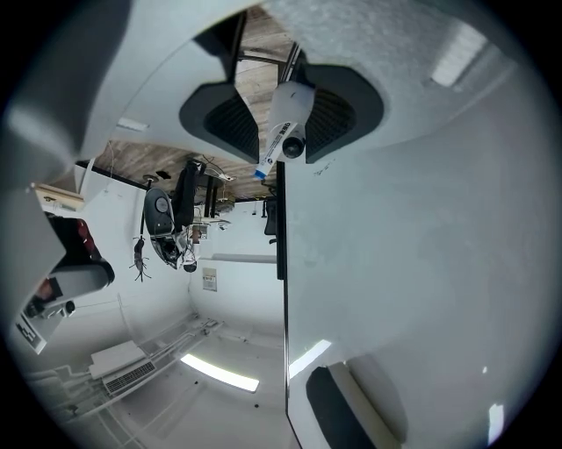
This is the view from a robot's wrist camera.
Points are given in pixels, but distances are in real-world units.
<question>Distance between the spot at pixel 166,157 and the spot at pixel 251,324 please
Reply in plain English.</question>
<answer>The distance is about 3.46 metres.</answer>
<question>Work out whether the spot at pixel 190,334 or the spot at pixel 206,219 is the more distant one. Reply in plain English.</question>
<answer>That would be the spot at pixel 190,334.</answer>
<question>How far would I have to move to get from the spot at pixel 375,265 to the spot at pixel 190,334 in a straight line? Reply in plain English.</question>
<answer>~3.62 metres</answer>
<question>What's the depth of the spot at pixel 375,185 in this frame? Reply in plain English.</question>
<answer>The spot at pixel 375,185 sits about 0.09 metres away.</answer>
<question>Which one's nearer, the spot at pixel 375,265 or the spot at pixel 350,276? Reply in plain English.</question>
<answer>the spot at pixel 375,265</answer>
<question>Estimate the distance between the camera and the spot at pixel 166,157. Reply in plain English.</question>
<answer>Around 1.33 metres.</answer>
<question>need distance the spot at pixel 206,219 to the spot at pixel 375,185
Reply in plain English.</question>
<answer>Roughly 2.00 metres.</answer>
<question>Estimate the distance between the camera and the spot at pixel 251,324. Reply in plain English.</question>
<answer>Estimated at 2.51 metres.</answer>
